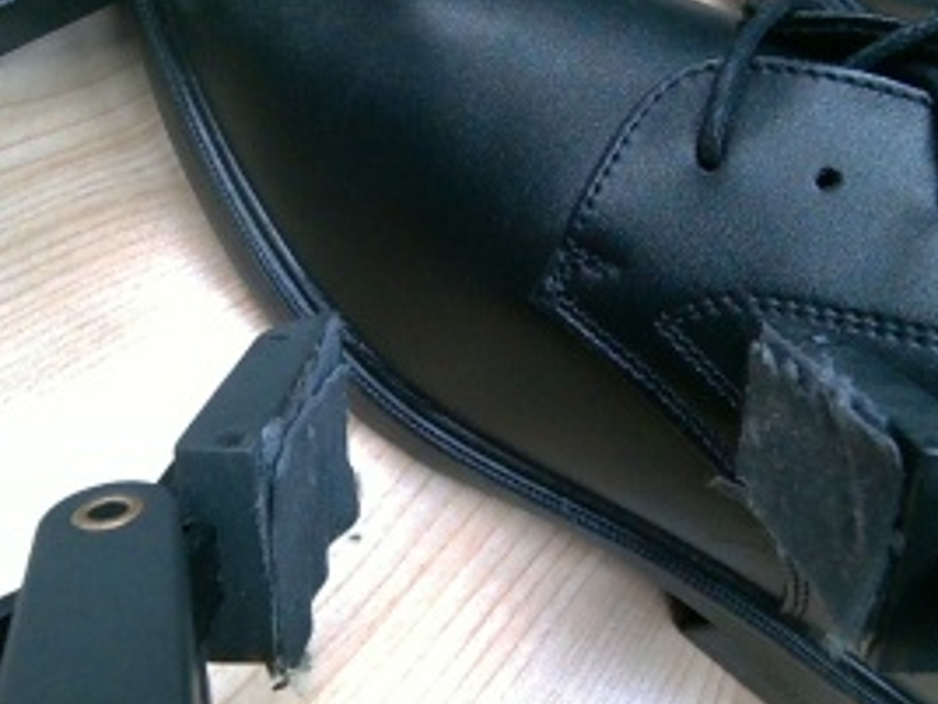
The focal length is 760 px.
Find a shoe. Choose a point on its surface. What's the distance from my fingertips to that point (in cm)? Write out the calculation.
Where the fingertips would meet: pixel (537, 374), depth ≈ 11.2 cm
Shoe: pixel (631, 204), depth ≈ 12.0 cm
Forward = object depth - fingertip depth = 12.0 - 11.2 = 0.8 cm
Right of the fingertips ≈ 1.6 cm
Down from the fingertips ≈ -2.7 cm
Distance = √(forward² + right² + down²) = √(0.8² + 1.6² + (-2.7)²) = 3.2 cm
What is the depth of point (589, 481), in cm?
14.5
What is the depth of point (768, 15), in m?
0.119
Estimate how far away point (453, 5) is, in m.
0.136
